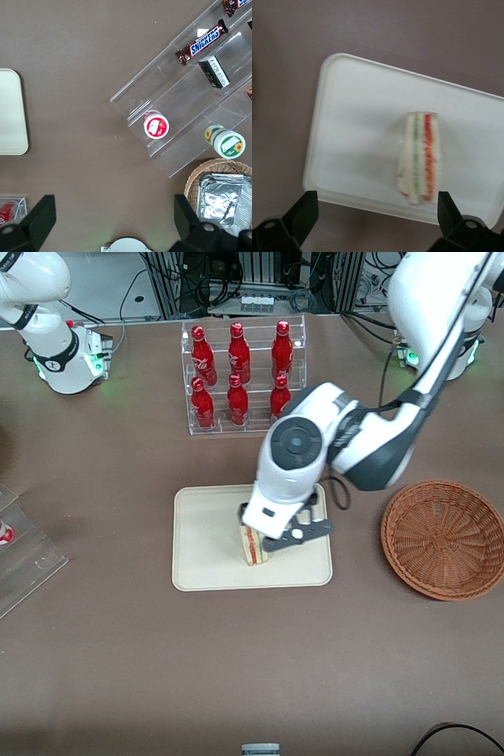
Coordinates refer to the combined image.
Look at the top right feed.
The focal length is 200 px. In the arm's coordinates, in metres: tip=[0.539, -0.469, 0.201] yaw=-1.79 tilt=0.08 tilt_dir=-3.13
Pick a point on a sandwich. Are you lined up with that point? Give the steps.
Sandwich: pixel (420, 157)
Spot straight below the gripper: (384, 131)
Offset right in the picture ≈ 0.054 m
Offset up in the picture ≈ -0.025 m
Picture right, in the arm's axes = (cos(yaw), sin(yaw)) = (cos(-1.79), sin(-1.79)) = (-0.217, -0.976)
Picture up, in the arm's axes = (-sin(yaw), cos(yaw)) = (0.976, -0.217)
Move = offset right * picture right + offset up * picture up = 0.054 * (-0.217, -0.976) + (-0.025) * (0.976, -0.217) = (-0.036, -0.047) m
Goal = tip + move = (0.539, -0.469) + (-0.036, -0.047) = (0.503, -0.516) m
Distance to move = sqrt((-0.036)^2 + (-0.047)^2) = 0.059 m
Lined up (within 0.02 m)? 0.059 >= 0.02, so no
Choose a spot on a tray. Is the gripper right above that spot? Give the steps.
Tray: pixel (356, 121)
Spot straight below the gripper: (384, 131)
Offset right in the picture ≈ -0.047 m
Offset up in the picture ≈ 0.019 m
Picture right, in the arm's axes = (cos(yaw), sin(yaw)) = (cos(-1.79), sin(-1.79)) = (-0.217, -0.976)
Picture up, in the arm's axes = (-sin(yaw), cos(yaw)) = (0.976, -0.217)
Move = offset right * picture right + offset up * picture up = -0.047 * (-0.217, -0.976) + 0.019 * (0.976, -0.217) = (0.029, 0.042) m
Goal = tip + move = (0.539, -0.469) + (0.029, 0.042) = (0.568, -0.427) m
Distance to move = sqrt(0.029^2 + 0.042^2) = 0.051 m
Lined up (within 0.02 m)? 0.051 >= 0.02, so no
